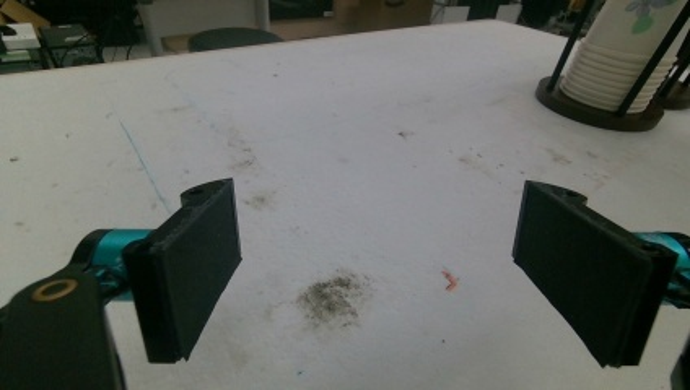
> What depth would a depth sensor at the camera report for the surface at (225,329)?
135 mm
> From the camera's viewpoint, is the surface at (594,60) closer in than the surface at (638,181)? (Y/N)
N
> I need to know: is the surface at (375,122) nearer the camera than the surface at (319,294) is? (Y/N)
N
